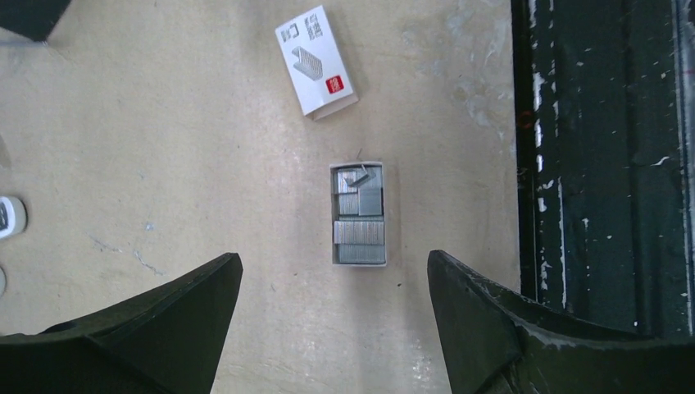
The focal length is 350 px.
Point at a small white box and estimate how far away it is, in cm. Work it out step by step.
Location: (326, 94)
Endpoints: (289, 73), (339, 54)
Apparent size = sqrt((339 - 289)**2 + (73 - 54)**2) = 53 px
Physical size ~ 3.0 cm
Distance = focal length * physical size / apparent size = 350 * 3.0 / 53 = 19.8 cm
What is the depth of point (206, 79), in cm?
22.8
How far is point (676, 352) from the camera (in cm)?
4.1
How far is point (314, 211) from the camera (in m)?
0.208
